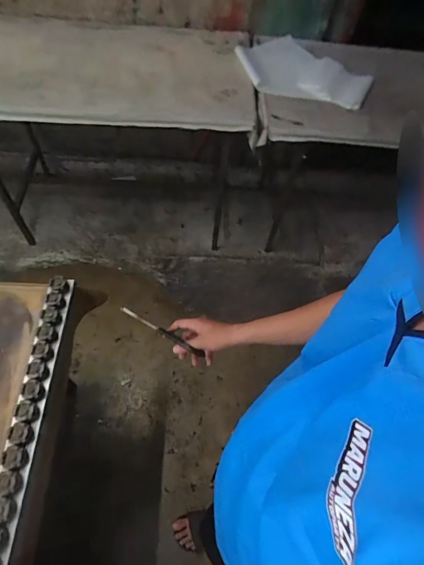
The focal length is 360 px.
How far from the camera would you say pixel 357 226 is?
1980 mm

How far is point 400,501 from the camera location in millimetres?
192

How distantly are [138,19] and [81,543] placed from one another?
1.93 metres

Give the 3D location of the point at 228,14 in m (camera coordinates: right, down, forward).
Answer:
(0.055, -0.916, 1.238)

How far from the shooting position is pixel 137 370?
5.153 feet

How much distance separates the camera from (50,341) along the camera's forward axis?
0.71 m

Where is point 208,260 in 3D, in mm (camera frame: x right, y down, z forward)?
(-18, -114, 1857)

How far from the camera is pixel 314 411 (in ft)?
1.08

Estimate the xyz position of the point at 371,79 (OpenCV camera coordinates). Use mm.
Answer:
(564, -722, 1288)

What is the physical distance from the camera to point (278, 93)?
48.74 inches

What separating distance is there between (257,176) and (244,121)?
0.82 metres

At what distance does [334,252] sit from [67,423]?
1502 mm

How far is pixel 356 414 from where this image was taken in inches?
10.01

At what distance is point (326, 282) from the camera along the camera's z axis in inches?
72.55

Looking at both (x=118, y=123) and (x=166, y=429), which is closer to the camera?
(x=118, y=123)

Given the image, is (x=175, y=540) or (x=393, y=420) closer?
(x=393, y=420)

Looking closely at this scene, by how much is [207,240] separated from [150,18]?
3.217ft

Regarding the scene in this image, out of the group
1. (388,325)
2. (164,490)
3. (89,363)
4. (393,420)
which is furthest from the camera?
(89,363)

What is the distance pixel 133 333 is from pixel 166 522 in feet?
2.42

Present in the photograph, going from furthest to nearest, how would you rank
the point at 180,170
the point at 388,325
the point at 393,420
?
the point at 180,170, the point at 388,325, the point at 393,420

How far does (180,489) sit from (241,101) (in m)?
1.41

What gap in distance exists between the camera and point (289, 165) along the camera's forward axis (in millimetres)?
1975

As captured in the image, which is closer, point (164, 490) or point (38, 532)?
point (38, 532)
